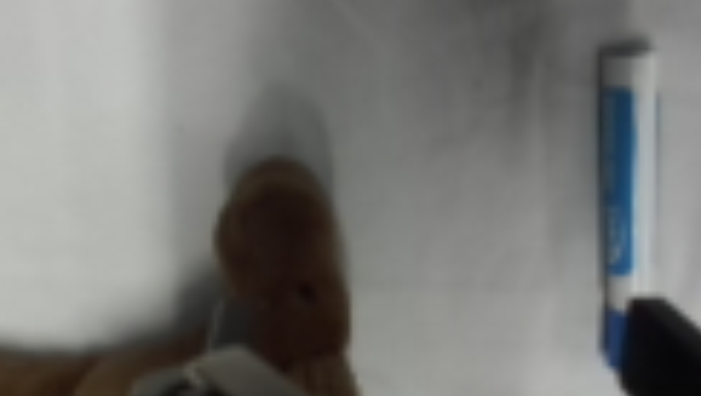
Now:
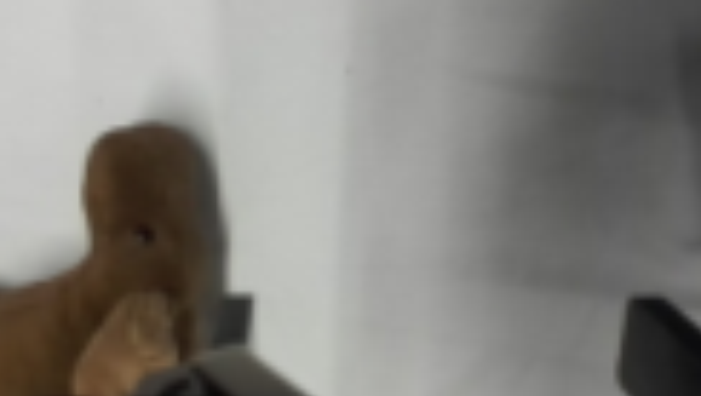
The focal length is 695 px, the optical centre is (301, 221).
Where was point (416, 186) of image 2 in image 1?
[551, 213]
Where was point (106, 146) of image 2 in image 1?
[256, 197]
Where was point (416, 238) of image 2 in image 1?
[549, 263]
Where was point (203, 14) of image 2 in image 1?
[319, 38]
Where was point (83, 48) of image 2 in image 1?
[165, 75]
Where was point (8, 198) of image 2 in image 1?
[63, 250]
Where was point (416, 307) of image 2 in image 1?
[547, 330]
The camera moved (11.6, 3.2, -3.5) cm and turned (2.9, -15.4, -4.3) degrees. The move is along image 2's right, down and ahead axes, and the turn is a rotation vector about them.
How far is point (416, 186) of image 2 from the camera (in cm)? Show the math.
Same point in image 1: (551, 213)
Lens distortion: small
With the camera's turn undone = (551, 213) rotated by (-2.9, 15.4, 4.3) degrees = (790, 279)
Parallax in x = 790 - 416 = 374 px
Pixels from centre = 790 - 301 = 489 px
Depth = (focal length · move right - pixels from centre · move ahead) / parallax = (695 · 11.6 - 489 · (-3.5)) / 374 = (8062 - (-1711.5)) / 374 = 9773.5 / 374 = 26.1 cm
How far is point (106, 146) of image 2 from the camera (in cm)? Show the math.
Same point in image 1: (256, 197)
Lens distortion: small
With the camera's turn undone = (256, 197) rotated by (-2.9, 15.4, 4.3) degrees = (445, 236)
Parallax in x = 445 - 106 = 339 px
Pixels from centre = 445 - 301 = 144 px
Depth = (focal length · move right - pixels from centre · move ahead) / parallax = (695 · 11.6 - 144 · (-3.5)) / 339 = (8062 - (-504)) / 339 = 8566 / 339 = 25.3 cm
